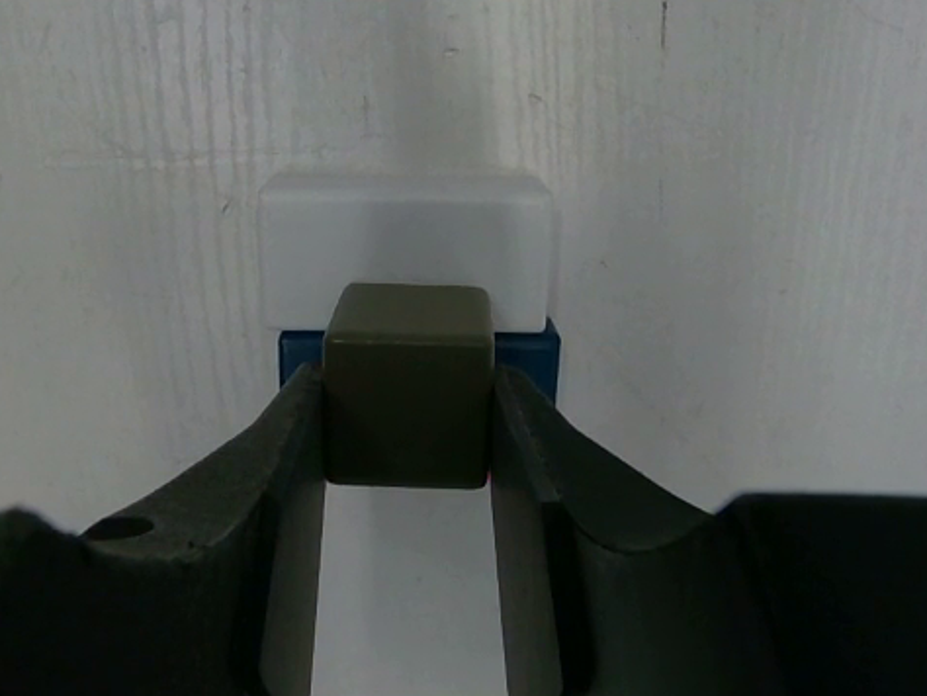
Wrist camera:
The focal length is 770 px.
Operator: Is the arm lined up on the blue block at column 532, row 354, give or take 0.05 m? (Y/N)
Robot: Y
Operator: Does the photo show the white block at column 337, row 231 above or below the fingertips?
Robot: above
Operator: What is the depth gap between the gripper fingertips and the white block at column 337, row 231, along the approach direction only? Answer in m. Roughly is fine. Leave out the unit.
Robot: 0.02
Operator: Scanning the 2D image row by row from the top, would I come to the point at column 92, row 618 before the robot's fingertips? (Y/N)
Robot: N
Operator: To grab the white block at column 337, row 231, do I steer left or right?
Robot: left
